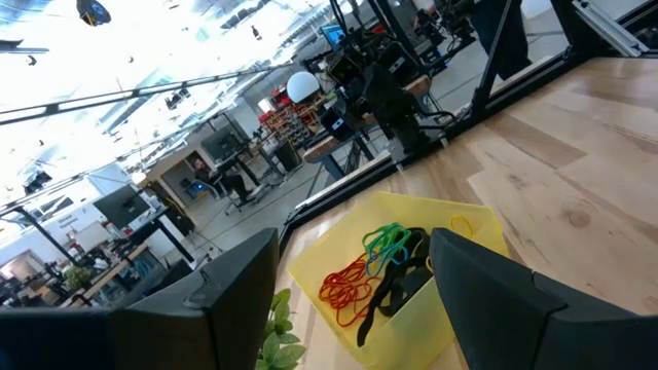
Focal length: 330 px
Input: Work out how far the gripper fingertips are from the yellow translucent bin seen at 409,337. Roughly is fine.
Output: 8 inches
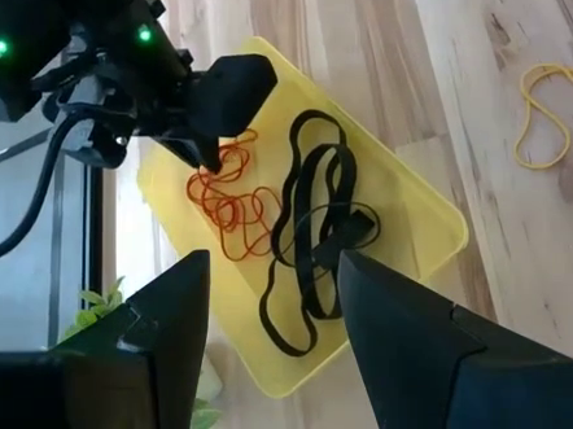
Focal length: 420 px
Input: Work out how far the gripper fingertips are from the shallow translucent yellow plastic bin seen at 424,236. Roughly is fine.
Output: 10 inches
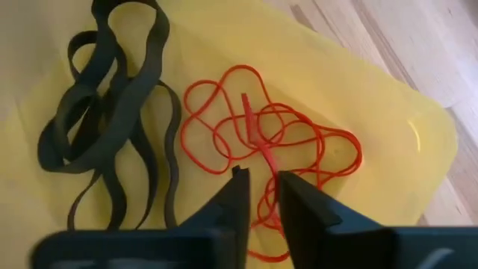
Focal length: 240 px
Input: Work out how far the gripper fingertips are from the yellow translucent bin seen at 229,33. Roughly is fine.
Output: 5 inches
